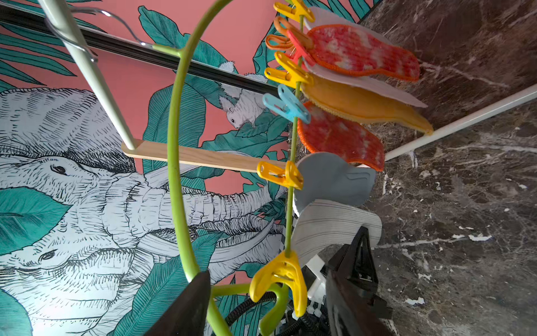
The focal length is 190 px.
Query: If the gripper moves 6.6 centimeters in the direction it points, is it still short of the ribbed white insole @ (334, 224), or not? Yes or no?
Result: Yes.
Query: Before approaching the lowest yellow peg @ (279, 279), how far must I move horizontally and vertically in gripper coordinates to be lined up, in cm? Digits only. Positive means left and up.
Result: (-0.9, -4.3)
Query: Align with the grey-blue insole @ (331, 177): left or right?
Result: right
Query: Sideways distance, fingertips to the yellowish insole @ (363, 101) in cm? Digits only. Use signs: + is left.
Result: -11.8
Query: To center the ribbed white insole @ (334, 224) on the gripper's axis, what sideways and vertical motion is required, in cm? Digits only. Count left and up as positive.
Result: (-9.4, -8.9)
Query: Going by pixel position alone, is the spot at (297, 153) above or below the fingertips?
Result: Above.
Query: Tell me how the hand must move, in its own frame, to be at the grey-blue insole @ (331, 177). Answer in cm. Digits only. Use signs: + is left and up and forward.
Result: (-8.3, -2.5, 15.3)
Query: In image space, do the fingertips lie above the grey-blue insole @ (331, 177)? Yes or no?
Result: No.
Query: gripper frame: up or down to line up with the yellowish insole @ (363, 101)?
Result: up
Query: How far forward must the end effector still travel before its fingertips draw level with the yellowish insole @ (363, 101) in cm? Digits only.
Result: 18.1
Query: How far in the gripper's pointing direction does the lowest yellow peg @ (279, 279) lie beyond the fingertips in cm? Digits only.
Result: 3.1
